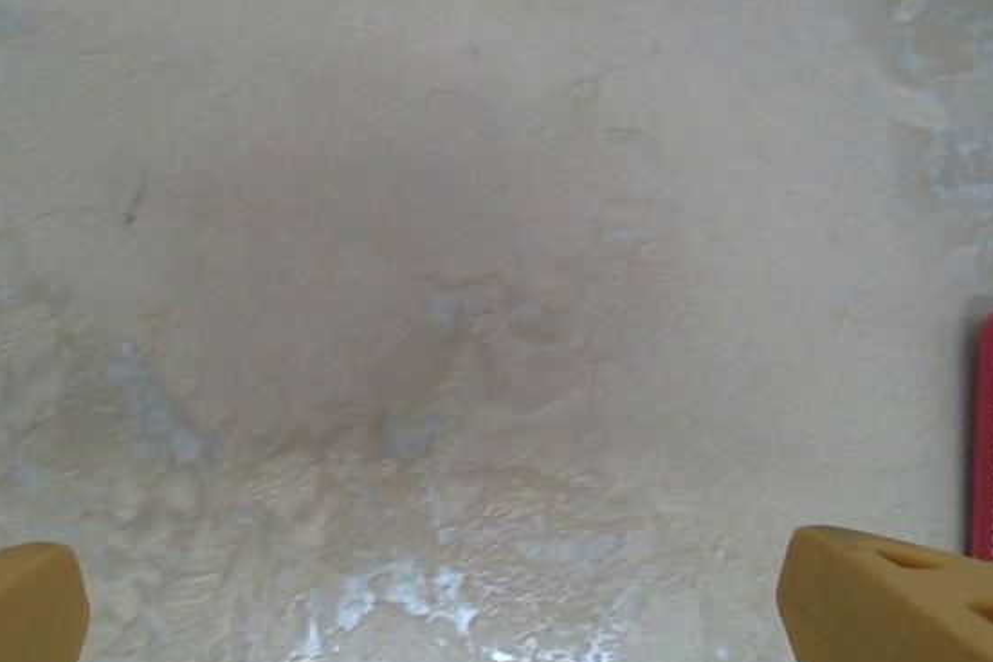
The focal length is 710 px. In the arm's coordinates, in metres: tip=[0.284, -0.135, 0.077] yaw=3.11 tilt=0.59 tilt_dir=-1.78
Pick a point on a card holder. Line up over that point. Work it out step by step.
Card holder: pixel (990, 432)
Going straight down, the gripper lands at: (389, 498)
Error right in the image: about 0.142 m
Error up in the image: about 0.014 m
Image right, in the arm's axes = (cos(yaw), sin(yaw)) = (cos(3.11), sin(3.11)) = (-1.000, 0.032)
Image up, in the arm's axes = (-sin(yaw), cos(yaw)) = (-0.032, -1.000)
Move = error right * image right + error up * image up = 0.142 * (-1.000, 0.032) + 0.014 * (-0.032, -1.000) = (-0.142, -0.009) m
Goal = tip + move = (0.284, -0.135) + (-0.142, -0.009) = (0.142, -0.144) m
Distance to move = sqrt((-0.142)^2 + (-0.009)^2) = 0.142 m
Lined up before the move (within 0.02 m)? 0.142 >= 0.02, so no
